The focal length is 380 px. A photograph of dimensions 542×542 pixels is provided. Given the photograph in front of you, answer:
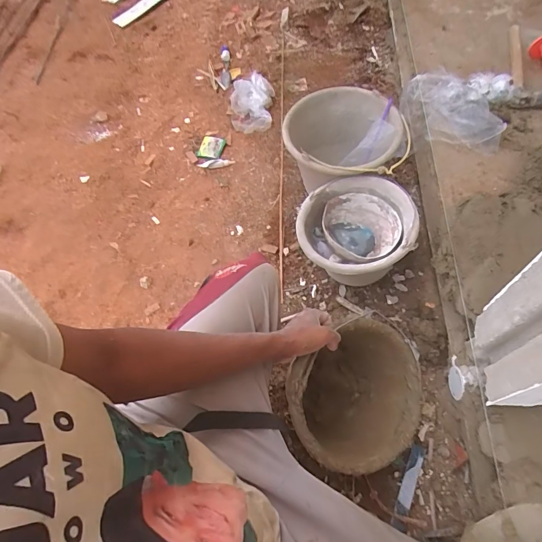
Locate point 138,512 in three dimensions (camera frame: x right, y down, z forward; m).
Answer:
(-0.091, 0.167, 0.260)

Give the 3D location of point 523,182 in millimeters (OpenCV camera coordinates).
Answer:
(562, -196, 811)

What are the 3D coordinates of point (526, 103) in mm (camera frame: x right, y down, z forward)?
(641, -419, 921)

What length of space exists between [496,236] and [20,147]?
1.453 m

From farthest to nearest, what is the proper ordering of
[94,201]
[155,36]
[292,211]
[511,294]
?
[155,36], [94,201], [292,211], [511,294]

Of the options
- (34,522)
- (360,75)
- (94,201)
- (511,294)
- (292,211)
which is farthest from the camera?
(360,75)

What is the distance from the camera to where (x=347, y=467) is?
60.1 cm

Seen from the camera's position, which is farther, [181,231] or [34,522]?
[181,231]

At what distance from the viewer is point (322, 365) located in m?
0.756

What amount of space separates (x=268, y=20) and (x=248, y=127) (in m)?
0.611

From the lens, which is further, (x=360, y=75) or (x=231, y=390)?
(x=360, y=75)

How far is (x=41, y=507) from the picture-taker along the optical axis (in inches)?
7.58

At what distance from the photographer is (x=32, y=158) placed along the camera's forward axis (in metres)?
1.286

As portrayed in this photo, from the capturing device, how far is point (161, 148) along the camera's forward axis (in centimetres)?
127.5

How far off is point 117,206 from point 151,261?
0.224 m

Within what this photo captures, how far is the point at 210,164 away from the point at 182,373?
2.867 feet

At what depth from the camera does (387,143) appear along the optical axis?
0.920 metres

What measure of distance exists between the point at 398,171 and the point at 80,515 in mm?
1077

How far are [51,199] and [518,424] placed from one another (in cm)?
130.1

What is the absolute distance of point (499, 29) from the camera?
1051 millimetres

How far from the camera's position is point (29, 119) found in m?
1.373

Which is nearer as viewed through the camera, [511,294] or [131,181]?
[511,294]

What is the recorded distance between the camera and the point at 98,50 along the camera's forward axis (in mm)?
1589
